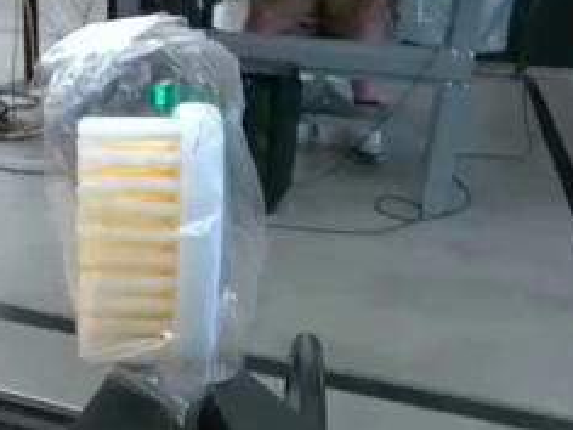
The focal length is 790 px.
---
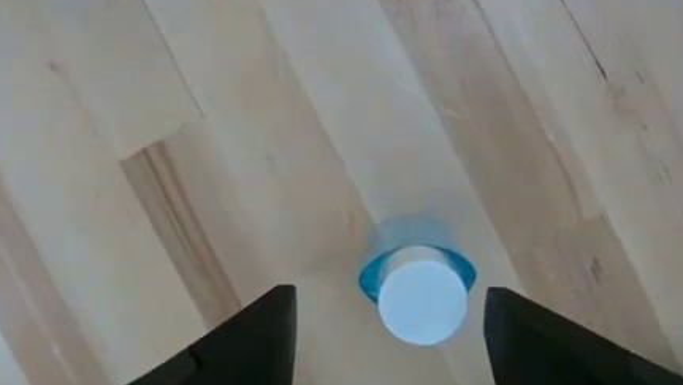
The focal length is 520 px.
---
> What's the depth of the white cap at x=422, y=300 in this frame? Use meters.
The range from the camera to the white cap at x=422, y=300 is 0.13 m.
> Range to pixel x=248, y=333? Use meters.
The range from the camera to pixel x=248, y=333 is 0.08 m.
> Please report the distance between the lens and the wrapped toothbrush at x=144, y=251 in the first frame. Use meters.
The wrapped toothbrush at x=144, y=251 in the first frame is at a depth of 0.08 m.
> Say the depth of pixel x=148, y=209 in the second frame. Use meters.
The distance between the lens and pixel x=148, y=209 in the second frame is 0.23 m.
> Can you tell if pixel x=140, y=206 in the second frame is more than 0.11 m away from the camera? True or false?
True.
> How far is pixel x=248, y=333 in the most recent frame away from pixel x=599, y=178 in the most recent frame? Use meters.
The segment joining pixel x=248, y=333 in the most recent frame and pixel x=599, y=178 in the most recent frame has a length of 0.18 m.
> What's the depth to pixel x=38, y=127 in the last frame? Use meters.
Along the camera's viewing axis, pixel x=38, y=127 in the last frame is 0.23 m out.
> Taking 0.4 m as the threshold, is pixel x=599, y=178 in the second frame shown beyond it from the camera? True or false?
False.
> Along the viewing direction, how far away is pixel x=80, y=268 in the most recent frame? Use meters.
From the look of it, pixel x=80, y=268 in the most recent frame is 0.23 m from the camera.
